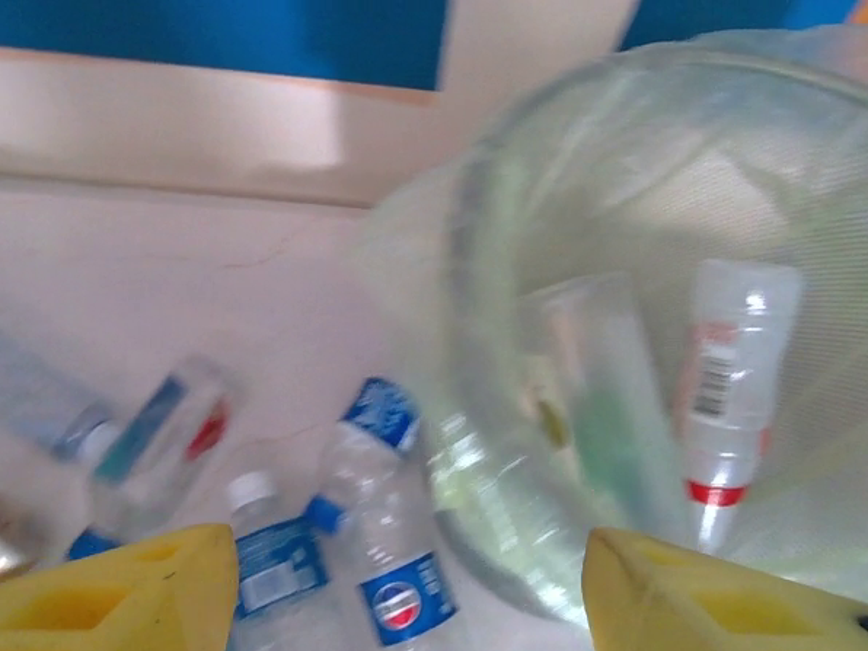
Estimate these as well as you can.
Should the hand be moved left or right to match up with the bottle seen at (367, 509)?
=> Left, I think.
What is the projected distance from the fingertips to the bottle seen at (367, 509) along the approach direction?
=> About 23.7 centimetres along the axis.
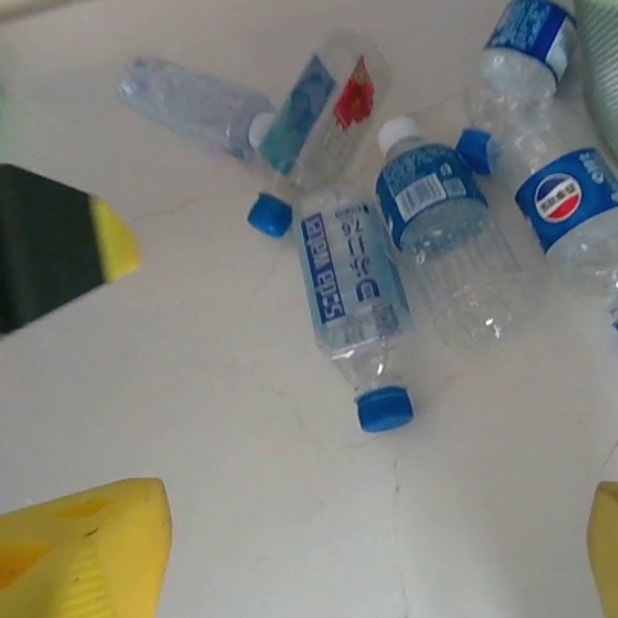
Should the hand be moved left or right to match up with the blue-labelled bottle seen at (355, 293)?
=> Left, I think.
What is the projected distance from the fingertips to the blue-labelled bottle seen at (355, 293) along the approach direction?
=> About 25.4 centimetres along the axis.
